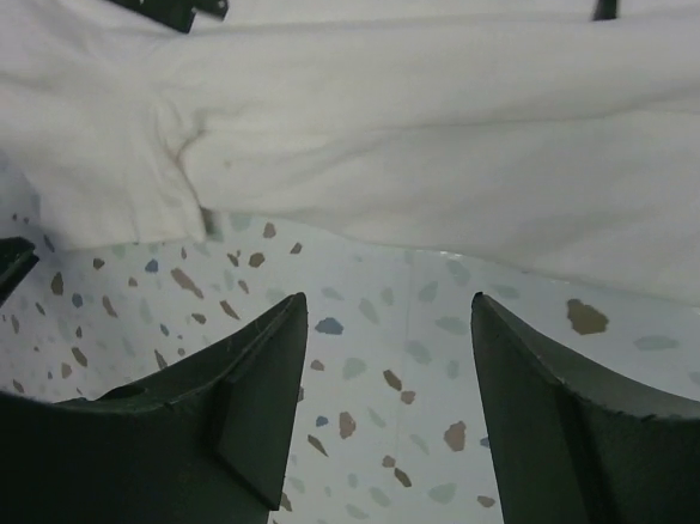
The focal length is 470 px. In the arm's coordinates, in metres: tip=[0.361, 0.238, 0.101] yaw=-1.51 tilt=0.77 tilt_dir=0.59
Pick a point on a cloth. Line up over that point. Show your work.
Cloth: at (455, 111)
Where the gripper would land: (469, 249)
Gap right in the image ≈ -0.008 m
Gap up in the image ≈ 0.063 m
Image right, in the arm's axes = (cos(yaw), sin(yaw)) = (cos(-1.51), sin(-1.51)) = (0.061, -0.998)
Image up, in the arm's axes = (-sin(yaw), cos(yaw)) = (0.998, 0.061)
Move = gap right × image right + gap up × image up = -0.008 × (0.061, -0.998) + 0.063 × (0.998, 0.061) = (0.062, 0.012) m
Target = tip + move = (0.361, 0.238) + (0.062, 0.012) = (0.423, 0.250) m
Length of the move = √(0.062² + 0.012²) = 0.063 m
Lined up before the move (within 0.02 m)? 0.063 ≥ 0.02, so no
